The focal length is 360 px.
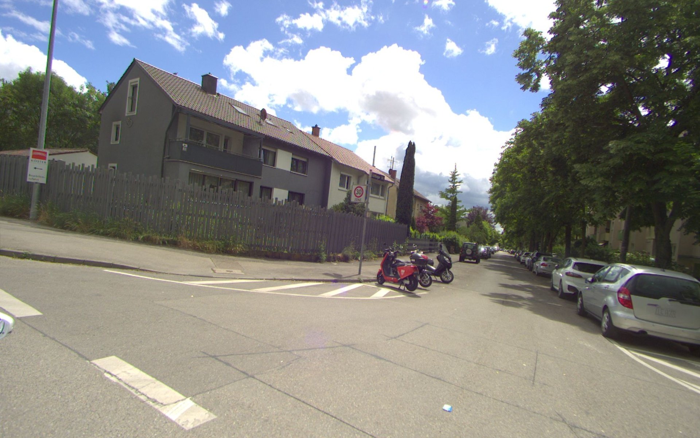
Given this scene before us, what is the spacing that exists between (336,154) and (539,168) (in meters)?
16.0

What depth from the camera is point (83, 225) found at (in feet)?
34.8

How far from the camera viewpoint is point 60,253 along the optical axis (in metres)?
7.64

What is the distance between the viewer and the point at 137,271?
25.1 ft

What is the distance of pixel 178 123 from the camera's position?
64.9 feet

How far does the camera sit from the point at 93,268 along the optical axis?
7274mm

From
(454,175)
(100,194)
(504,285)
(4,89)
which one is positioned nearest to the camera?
(100,194)

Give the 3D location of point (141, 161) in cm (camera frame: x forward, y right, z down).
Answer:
(2085, -1216, -373)

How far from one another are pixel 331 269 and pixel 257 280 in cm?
372

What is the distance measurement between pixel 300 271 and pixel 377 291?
8.64ft

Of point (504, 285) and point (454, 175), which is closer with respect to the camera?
point (504, 285)

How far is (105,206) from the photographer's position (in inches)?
427

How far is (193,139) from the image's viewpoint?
21050 mm

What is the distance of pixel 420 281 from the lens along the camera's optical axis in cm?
1026

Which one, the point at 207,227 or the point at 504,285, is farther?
the point at 504,285

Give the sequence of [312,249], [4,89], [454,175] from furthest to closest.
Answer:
[454,175]
[4,89]
[312,249]

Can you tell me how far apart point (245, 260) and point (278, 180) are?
50.1ft

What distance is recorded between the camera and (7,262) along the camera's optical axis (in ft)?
22.0

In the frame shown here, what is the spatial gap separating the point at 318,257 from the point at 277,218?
2.22 m

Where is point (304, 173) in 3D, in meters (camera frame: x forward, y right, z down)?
(28.07, -3.68, -4.12)

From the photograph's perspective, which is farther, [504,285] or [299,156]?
[299,156]

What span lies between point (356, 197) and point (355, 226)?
13.4 ft

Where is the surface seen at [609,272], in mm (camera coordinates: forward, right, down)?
(8790, 6311, 1024)
